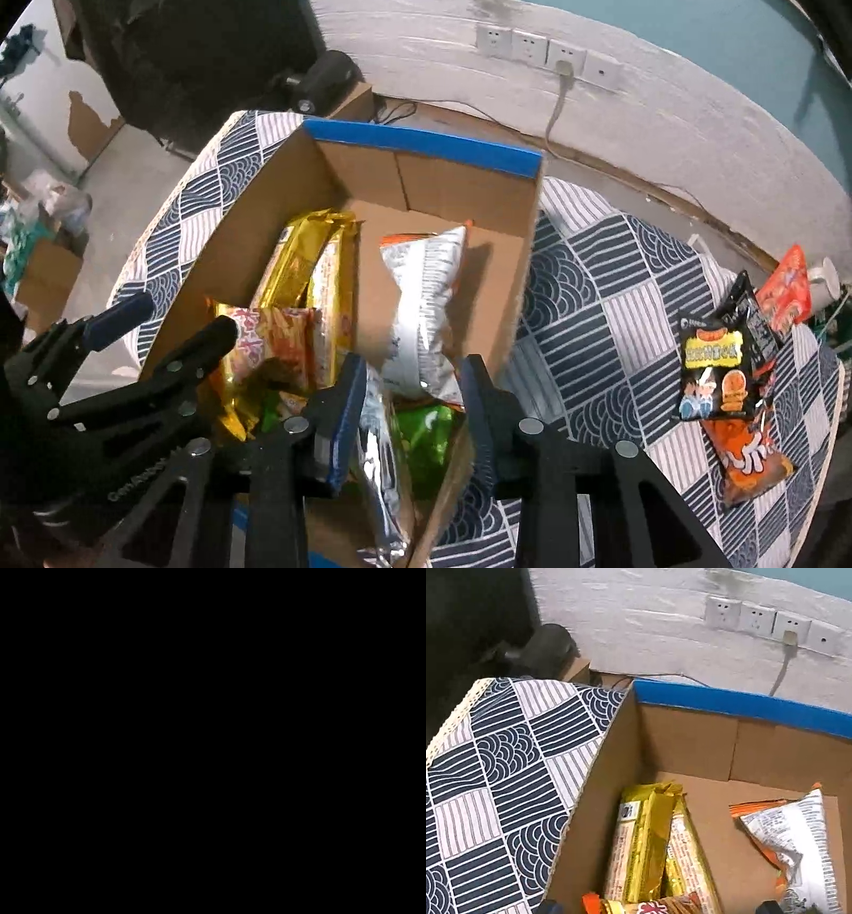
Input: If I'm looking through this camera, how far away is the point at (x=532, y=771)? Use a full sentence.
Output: The distance between the lens and the point at (x=532, y=771) is 358mm.
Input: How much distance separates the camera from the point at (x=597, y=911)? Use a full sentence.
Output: From where the picture was taken, the point at (x=597, y=911) is about 156mm away.
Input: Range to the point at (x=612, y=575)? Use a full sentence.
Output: The point at (x=612, y=575) appears at a camera distance of 785mm.
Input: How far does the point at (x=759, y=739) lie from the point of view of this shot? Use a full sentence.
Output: The point at (x=759, y=739) appears at a camera distance of 285mm.
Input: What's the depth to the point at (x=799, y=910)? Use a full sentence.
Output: From where the picture was taken, the point at (x=799, y=910) is about 182mm away.
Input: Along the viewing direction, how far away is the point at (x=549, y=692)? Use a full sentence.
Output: In this image, the depth of the point at (x=549, y=692) is roughly 427mm.
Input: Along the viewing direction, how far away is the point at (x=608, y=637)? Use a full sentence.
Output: The range from the camera to the point at (x=608, y=637) is 934mm.
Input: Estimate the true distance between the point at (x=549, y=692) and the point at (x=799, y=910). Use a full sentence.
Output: The segment joining the point at (x=549, y=692) and the point at (x=799, y=910) has a length of 379mm.
